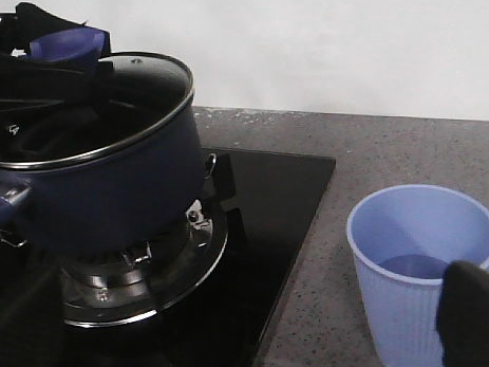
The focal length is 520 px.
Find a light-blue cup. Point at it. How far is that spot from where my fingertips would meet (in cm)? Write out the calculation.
Where the fingertips would meet: pixel (260, 301), depth ≈ 11.7 cm
Light-blue cup: pixel (412, 288), depth ≈ 26.1 cm
Ahead = object depth - fingertip depth = 26.1 - 11.7 = 14.4 cm
Right of the fingertips ≈ 7.7 cm
Down from the fingertips ≈ 3.2 cm
Distance = sqrt(ahead^2 + right^2 + down^2) = sqrt(14.4^2 + 7.7^2 + 3.2^2) = 16.6 cm
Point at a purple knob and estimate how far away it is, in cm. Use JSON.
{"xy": [68, 46], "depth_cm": 35.3}
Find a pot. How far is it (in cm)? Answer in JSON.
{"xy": [105, 193], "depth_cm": 31.8}
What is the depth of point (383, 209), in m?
0.324
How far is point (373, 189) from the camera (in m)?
0.490
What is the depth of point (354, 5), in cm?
54.3
